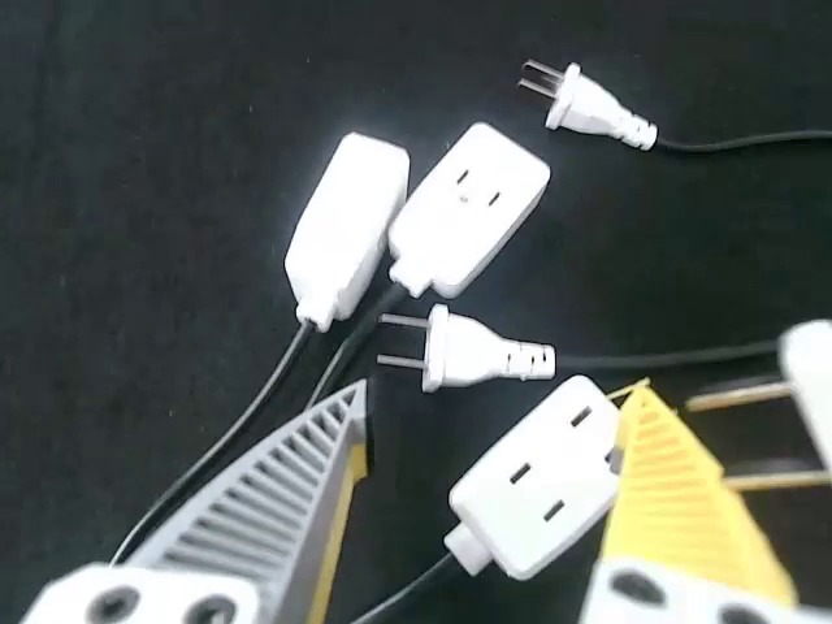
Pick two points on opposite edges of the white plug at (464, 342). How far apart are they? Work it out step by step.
Physical span ≈ 2.0 cm
Endpoints: (461, 316), (469, 383)
Span in the image = √((469 − 461)² + (383 − 316)²) = 67 px
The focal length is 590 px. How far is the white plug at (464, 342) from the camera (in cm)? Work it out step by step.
Depth = focal length × physical span ÷ span in the image = 590 × 2.0 ÷ 67 = 17.6 cm
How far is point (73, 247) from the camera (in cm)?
18.9
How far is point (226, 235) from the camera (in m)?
0.19
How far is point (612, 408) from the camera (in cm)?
16.2
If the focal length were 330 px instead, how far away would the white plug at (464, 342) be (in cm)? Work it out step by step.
Depth = focal length × physical span ÷ span in the image = 330 × 2.0 ÷ 67 = 9.9 cm
